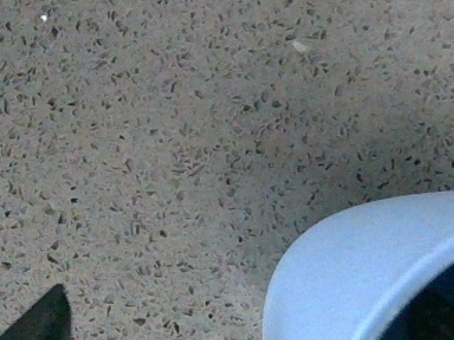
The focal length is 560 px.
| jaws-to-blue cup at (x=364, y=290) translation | right 0.6 inches, then up 0.8 inches, then back 0.9 inches |
